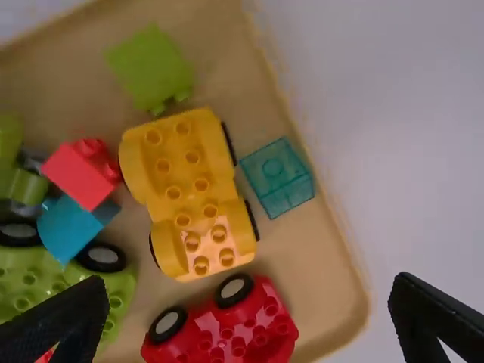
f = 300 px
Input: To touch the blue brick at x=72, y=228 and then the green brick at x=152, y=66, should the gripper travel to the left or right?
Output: Right
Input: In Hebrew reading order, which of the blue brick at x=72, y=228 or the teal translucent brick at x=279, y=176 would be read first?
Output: The teal translucent brick
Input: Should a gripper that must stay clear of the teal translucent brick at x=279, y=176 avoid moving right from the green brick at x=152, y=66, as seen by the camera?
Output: Yes
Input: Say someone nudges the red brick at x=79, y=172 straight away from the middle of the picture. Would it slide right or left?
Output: Left
